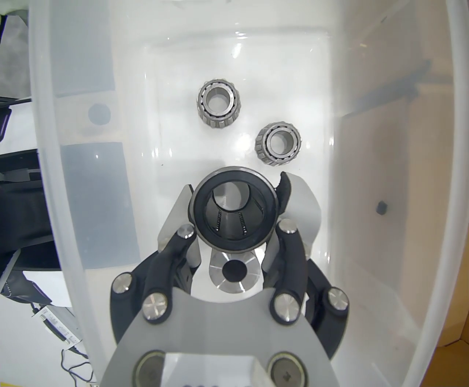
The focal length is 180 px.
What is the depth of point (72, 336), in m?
0.684
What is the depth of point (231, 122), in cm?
15.3
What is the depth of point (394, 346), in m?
0.105
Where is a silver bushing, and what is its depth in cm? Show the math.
Position in the image: (218, 105)
Endpoints: (197, 107), (239, 100)
Size in pixels = √((239 - 197)² + (107 - 100)²) = 43 px
Physical size ≈ 3.5 cm
Distance from the camera = focal length · physical size / size in pixels = 180 · 3.5 / 43 = 14.7 cm
